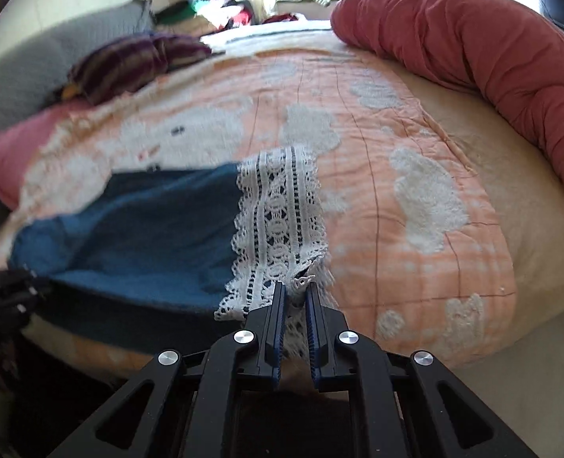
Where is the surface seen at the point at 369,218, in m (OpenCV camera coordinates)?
(0.078, -0.009, 0.208)

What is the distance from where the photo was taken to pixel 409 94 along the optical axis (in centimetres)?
38.5

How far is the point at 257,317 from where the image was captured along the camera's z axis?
9.1cm

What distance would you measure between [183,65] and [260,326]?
1.000 m

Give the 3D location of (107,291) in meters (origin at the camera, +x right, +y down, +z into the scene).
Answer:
(-0.169, 0.059, 0.185)

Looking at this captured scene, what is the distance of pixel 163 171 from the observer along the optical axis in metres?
0.290

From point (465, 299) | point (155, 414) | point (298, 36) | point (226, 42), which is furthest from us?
point (226, 42)

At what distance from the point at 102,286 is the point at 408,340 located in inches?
11.13

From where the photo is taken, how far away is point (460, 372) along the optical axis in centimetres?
13.8

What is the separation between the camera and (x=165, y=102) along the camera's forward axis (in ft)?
1.741

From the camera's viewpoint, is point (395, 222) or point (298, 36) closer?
point (395, 222)

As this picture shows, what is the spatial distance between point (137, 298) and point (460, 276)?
27.9 cm

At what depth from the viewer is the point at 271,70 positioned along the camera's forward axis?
54.1cm

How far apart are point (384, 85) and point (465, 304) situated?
1.528 ft

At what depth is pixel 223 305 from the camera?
152 mm

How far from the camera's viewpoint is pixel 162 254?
0.212m

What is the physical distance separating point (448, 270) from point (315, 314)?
0.151 m

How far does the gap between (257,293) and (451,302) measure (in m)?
0.155

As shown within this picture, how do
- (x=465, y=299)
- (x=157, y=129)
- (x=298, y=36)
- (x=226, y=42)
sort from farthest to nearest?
1. (x=226, y=42)
2. (x=298, y=36)
3. (x=157, y=129)
4. (x=465, y=299)

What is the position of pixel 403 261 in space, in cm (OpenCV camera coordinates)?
(9.9, 2.6, 18.1)

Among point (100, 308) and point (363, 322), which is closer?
point (363, 322)

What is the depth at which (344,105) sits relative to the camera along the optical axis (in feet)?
1.222

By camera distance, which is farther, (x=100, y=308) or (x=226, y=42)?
(x=226, y=42)
